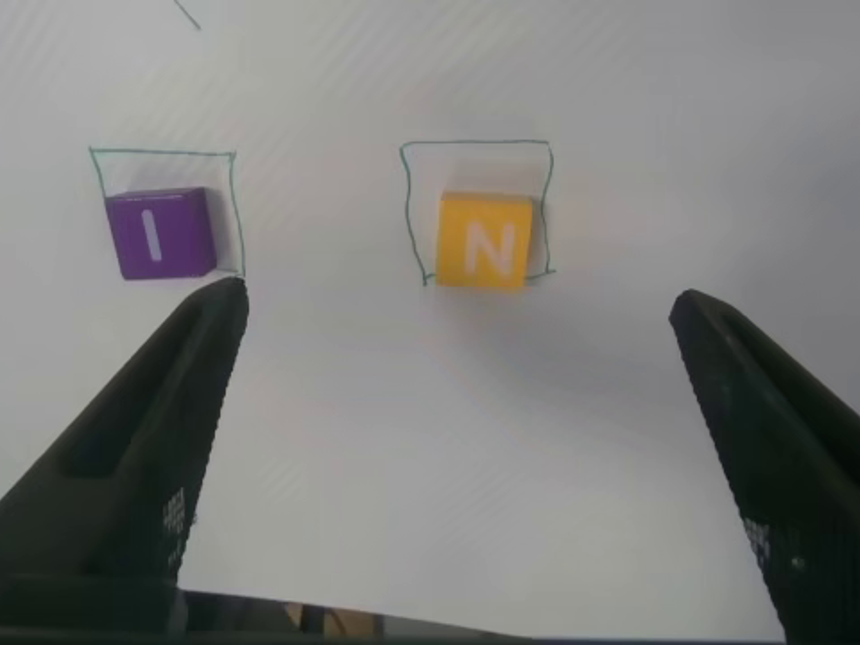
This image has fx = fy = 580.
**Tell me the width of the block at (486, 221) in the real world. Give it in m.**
That'd be about 0.030 metres.

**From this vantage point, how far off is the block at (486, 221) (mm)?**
The block at (486, 221) sits about 187 millimetres away.

